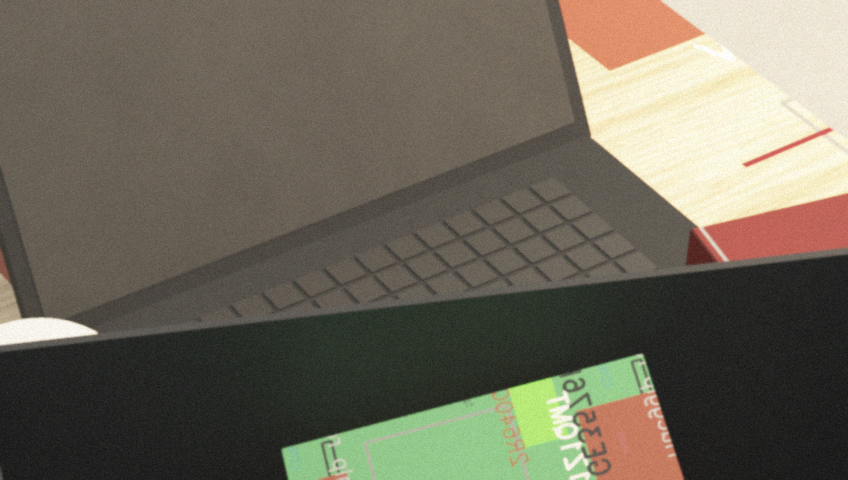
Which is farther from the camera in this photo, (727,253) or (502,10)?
(502,10)

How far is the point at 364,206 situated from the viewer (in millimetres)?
1487

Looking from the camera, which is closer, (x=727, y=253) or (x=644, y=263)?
(x=727, y=253)

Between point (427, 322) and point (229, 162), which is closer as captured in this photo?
point (427, 322)

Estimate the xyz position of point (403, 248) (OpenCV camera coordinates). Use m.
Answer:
(-0.011, 0.004, 1.469)

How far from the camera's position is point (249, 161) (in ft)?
4.752

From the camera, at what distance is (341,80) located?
1473mm

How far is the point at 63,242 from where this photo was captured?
4.587ft

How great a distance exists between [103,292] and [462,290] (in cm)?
18.5

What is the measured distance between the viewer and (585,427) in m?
1.073

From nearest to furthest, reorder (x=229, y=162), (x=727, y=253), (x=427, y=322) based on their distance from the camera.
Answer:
(x=427, y=322), (x=727, y=253), (x=229, y=162)

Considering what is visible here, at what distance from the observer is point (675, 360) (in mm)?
1161

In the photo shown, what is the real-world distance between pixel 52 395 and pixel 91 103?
331mm

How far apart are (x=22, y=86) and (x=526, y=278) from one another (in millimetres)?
280

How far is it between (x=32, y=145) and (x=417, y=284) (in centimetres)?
21.3

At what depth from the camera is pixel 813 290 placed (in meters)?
1.154

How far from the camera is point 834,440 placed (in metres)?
1.213

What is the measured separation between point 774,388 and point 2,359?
0.330 m

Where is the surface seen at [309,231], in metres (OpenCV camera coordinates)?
(-0.060, -0.004, 1.471)

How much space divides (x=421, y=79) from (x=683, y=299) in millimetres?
389

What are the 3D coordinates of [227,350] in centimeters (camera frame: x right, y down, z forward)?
(-7.8, 4.4, 110.3)

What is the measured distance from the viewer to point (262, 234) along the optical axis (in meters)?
1.456

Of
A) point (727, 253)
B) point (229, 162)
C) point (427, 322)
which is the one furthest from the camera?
point (229, 162)
